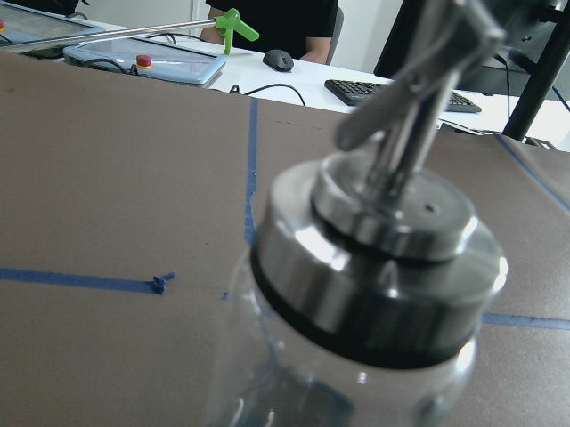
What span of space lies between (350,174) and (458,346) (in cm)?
8.5

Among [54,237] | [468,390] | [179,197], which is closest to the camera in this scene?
[468,390]

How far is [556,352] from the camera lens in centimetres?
30.3

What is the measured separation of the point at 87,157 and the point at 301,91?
2.326ft

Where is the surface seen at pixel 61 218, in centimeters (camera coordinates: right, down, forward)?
(-17.1, 0.5, 31.3)

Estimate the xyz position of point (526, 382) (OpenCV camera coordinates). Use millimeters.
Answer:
(161, 115, 275)

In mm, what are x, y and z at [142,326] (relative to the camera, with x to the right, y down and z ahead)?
(-87, 69, 249)

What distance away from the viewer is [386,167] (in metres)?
0.179

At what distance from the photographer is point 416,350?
157 millimetres

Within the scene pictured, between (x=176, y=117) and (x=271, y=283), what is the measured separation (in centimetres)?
39.1

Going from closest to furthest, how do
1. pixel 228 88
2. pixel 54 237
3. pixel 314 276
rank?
pixel 314 276 → pixel 54 237 → pixel 228 88

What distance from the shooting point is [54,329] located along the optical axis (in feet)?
0.771

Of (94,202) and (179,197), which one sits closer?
(94,202)

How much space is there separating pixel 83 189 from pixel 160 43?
767 mm

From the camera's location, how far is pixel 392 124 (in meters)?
0.170

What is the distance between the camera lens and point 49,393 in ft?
0.674

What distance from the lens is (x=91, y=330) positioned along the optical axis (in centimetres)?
24.0

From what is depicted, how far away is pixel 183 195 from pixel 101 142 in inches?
4.66

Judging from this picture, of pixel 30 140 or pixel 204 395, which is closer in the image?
pixel 204 395

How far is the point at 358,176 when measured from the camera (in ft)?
0.581

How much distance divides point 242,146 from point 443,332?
1.175ft

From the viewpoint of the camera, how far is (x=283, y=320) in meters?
0.163

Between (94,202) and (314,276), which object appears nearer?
(314,276)
